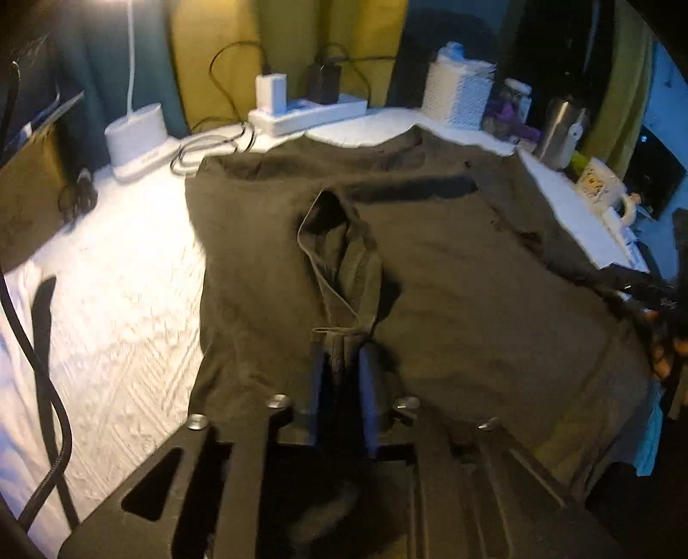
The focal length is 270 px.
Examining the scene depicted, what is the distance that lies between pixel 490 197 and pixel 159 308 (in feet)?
1.106

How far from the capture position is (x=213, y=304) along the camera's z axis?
0.146m

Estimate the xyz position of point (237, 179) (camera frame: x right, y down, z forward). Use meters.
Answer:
(-0.100, -0.100, 0.223)

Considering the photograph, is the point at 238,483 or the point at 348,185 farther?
the point at 348,185

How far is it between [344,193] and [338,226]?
4.1 centimetres

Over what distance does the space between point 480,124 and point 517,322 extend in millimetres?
446

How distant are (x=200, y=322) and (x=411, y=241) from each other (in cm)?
16.8

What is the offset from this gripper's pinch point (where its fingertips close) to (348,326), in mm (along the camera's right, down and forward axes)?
(4, -10, 25)

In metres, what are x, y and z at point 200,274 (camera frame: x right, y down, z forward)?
(-0.102, -0.007, 0.171)

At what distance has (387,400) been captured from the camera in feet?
0.250

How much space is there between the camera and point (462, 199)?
25.2cm

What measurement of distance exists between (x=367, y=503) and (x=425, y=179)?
10.35 inches

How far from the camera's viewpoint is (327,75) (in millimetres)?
297

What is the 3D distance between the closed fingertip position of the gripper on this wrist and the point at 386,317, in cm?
4.9

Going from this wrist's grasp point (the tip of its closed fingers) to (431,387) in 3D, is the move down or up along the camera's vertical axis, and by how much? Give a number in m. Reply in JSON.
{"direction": "down", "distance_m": 0.026}

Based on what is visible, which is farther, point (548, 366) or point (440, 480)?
point (548, 366)

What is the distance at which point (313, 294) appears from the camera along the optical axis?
165 mm

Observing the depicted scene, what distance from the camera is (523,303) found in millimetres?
183

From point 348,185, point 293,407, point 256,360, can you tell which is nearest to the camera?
point 293,407

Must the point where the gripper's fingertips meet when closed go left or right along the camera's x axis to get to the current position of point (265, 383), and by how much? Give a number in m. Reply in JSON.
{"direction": "left", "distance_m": 0.040}

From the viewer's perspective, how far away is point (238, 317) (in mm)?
146

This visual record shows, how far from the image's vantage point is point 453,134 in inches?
14.75

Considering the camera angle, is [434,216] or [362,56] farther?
[362,56]

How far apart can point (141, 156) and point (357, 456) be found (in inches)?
16.29

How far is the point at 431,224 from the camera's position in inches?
8.79

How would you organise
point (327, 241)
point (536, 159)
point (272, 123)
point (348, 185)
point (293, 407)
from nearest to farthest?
point (293, 407) < point (327, 241) < point (348, 185) < point (272, 123) < point (536, 159)

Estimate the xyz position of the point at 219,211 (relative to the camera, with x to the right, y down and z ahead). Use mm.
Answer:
(-99, -59, 192)
